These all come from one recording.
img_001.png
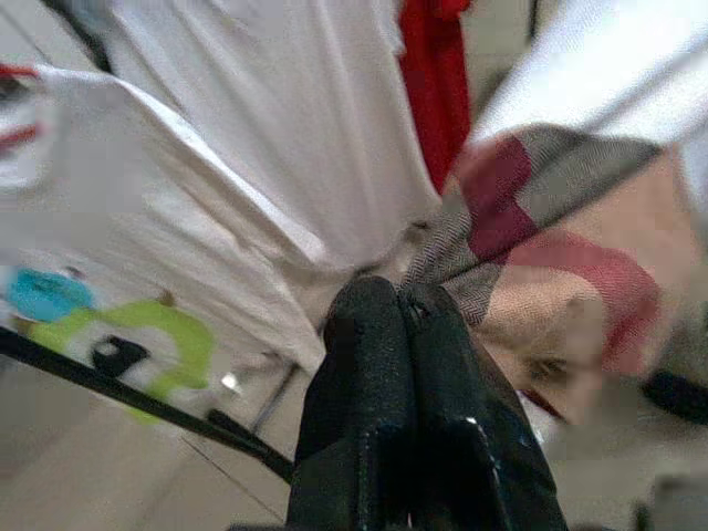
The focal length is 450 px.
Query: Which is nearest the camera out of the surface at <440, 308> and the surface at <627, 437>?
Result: surface at <440, 308>
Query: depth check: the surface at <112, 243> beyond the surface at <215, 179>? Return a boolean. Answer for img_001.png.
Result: true
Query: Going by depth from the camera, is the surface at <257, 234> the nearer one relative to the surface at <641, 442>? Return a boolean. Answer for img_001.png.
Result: true
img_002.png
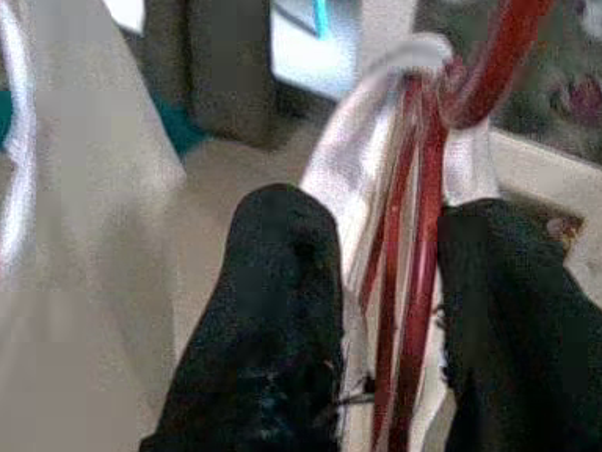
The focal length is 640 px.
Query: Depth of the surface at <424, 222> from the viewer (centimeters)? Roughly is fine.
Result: 10
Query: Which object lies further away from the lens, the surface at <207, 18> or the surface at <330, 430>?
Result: surface at <207, 18>
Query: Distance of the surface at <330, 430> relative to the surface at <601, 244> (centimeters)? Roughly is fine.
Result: 73
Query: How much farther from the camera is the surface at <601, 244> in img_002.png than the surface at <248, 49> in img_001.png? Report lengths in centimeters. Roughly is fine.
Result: 11
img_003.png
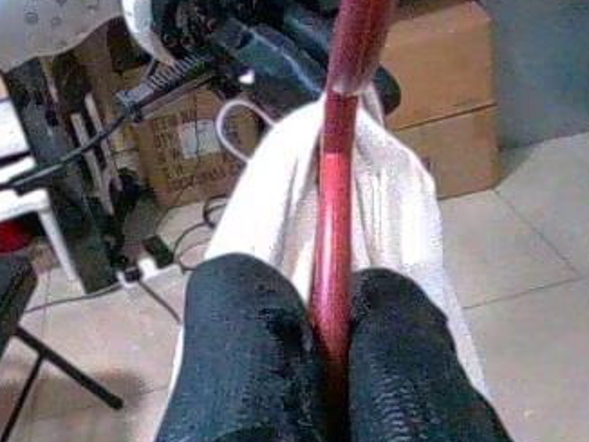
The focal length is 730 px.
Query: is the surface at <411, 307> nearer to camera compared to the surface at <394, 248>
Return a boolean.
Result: true
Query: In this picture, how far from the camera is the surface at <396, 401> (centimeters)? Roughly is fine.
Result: 7
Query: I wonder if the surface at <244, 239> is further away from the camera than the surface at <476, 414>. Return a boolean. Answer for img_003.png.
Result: true
